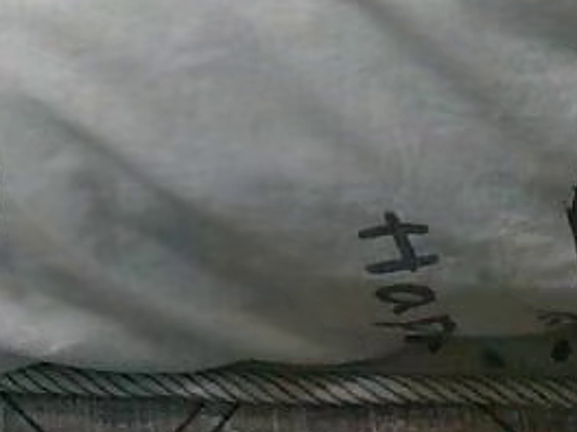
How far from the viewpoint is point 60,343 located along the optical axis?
250 mm

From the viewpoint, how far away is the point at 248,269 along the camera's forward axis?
0.769 feet

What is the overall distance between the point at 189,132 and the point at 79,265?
5.1cm

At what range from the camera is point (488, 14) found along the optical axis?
194mm

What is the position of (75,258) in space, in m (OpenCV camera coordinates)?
(-0.057, 0.011, 0.236)

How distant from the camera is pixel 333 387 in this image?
275 mm

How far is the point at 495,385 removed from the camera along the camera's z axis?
28.4 centimetres

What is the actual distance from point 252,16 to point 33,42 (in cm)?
5.7

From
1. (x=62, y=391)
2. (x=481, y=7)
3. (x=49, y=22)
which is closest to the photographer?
(x=481, y=7)

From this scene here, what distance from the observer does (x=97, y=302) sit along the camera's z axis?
9.61 inches

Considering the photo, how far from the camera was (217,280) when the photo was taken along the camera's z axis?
239 millimetres

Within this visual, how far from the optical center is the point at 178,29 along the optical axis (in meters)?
0.21

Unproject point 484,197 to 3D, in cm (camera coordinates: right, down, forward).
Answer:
(4.5, -0.5, 21.0)

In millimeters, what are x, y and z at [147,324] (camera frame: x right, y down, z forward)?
(-39, 30, 249)

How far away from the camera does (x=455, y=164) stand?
0.21m

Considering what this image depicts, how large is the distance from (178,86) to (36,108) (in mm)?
38

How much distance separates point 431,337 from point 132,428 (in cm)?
9.4

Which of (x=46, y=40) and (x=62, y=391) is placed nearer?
(x=46, y=40)

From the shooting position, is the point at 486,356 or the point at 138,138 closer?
the point at 138,138

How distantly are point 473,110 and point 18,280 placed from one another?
0.424 feet

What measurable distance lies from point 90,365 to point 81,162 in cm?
6.5

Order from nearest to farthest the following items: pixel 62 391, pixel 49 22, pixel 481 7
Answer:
1. pixel 481 7
2. pixel 49 22
3. pixel 62 391

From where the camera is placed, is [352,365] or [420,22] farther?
[352,365]
